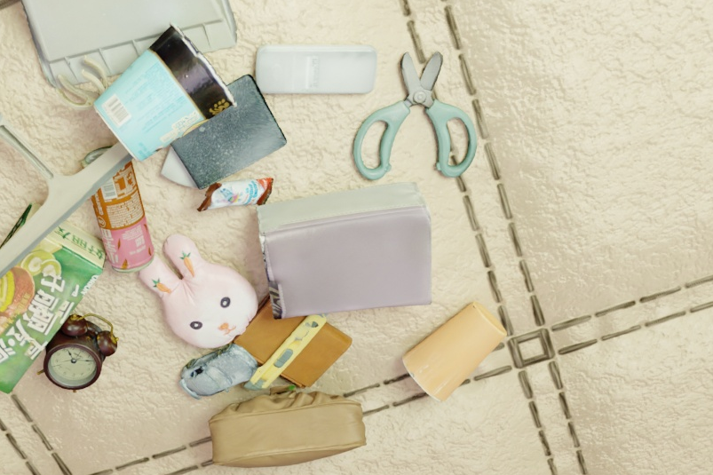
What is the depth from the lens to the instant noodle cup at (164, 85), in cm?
85.0
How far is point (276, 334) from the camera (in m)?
1.061
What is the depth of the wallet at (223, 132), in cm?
92.6
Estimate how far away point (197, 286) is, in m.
1.004
